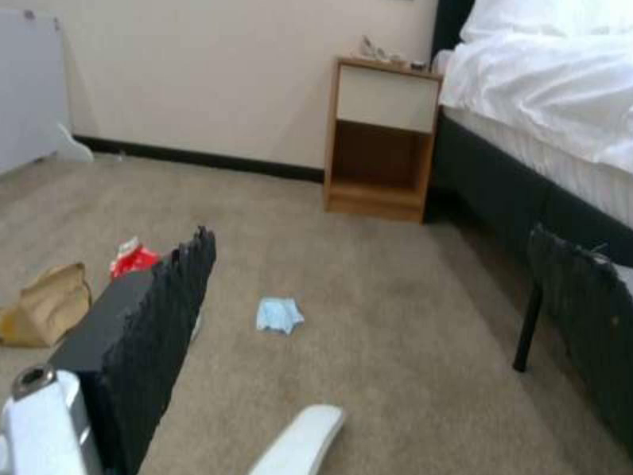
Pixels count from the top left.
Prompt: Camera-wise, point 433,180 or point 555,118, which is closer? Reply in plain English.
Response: Of the two, point 433,180 and point 555,118, the one nearest the camera is point 555,118.

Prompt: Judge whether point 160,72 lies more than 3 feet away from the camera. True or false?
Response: true

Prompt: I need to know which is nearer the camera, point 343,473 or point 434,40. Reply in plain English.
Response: Comparing point 343,473 and point 434,40, the smaller distance from the camera belongs to point 343,473.

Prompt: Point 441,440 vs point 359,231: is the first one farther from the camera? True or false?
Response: false

